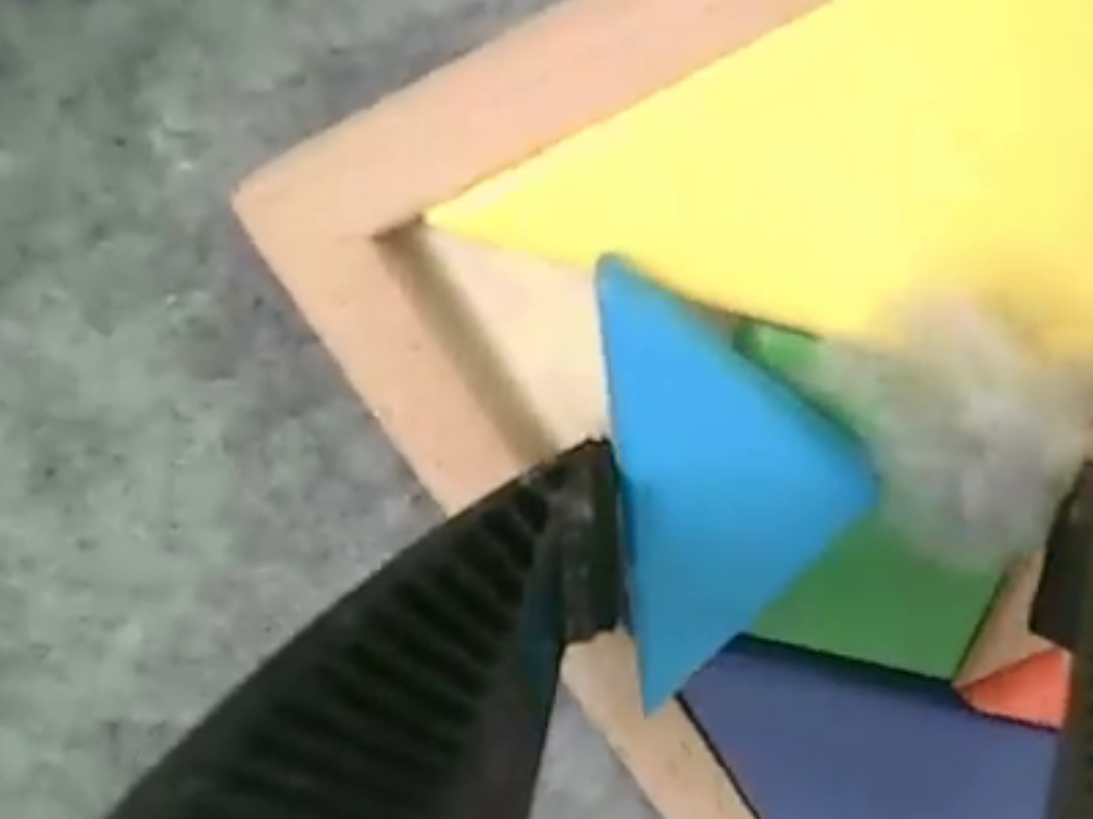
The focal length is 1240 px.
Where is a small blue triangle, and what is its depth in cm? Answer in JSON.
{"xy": [746, 483], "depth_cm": 12.1}
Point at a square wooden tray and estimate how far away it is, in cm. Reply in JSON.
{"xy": [464, 354], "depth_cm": 12.5}
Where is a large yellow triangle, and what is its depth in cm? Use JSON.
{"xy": [995, 121], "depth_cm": 11.8}
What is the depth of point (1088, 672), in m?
0.094
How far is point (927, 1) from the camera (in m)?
0.114
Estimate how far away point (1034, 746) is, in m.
0.146
